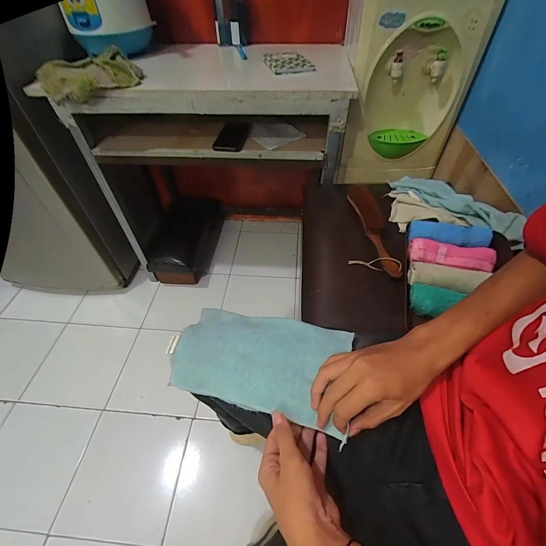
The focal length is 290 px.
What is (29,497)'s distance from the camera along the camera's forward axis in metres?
0.805

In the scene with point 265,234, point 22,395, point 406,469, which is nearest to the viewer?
point 406,469

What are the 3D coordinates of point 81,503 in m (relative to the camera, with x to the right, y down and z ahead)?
(-0.530, 0.639, 0.792)

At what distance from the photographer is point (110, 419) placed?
0.925 m

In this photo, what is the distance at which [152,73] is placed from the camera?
3.028ft

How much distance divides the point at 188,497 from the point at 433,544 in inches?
29.92

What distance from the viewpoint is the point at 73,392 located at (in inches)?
38.49

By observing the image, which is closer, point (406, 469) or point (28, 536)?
point (406, 469)

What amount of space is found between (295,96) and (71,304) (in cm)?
118.7

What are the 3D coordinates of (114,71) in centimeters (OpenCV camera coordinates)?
(-38.6, -49.0, 69.5)

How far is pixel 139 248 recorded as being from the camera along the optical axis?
1159mm

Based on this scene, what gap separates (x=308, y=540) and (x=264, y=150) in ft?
2.627

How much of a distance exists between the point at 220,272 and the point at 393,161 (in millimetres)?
814

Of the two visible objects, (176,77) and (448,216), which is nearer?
(448,216)

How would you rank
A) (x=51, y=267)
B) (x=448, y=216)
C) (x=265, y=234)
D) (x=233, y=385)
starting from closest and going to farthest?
(x=233, y=385)
(x=448, y=216)
(x=51, y=267)
(x=265, y=234)

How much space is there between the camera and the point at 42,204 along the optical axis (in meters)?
0.936

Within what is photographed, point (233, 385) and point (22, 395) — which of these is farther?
point (22, 395)

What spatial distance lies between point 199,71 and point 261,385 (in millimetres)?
953

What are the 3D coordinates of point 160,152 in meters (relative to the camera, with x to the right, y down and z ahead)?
(-0.318, -0.343, 0.810)

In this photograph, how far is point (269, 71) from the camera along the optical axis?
76.9 cm

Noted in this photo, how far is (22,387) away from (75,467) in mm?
359

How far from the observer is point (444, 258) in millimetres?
520

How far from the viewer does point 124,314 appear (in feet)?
3.979
